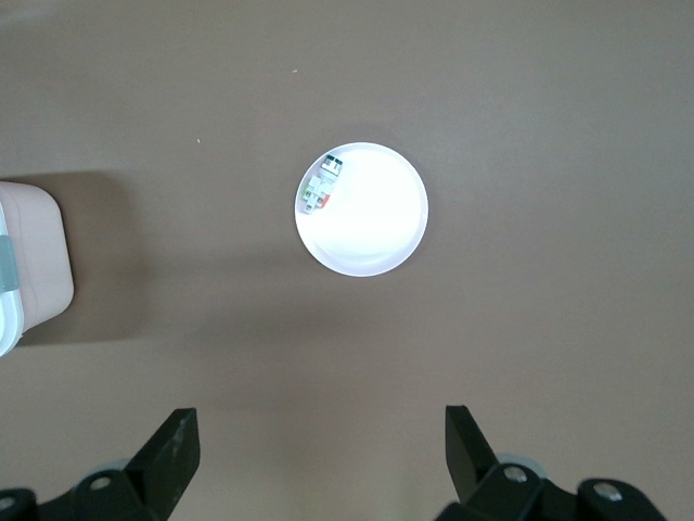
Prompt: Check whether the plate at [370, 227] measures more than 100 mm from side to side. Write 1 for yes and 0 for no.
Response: 1

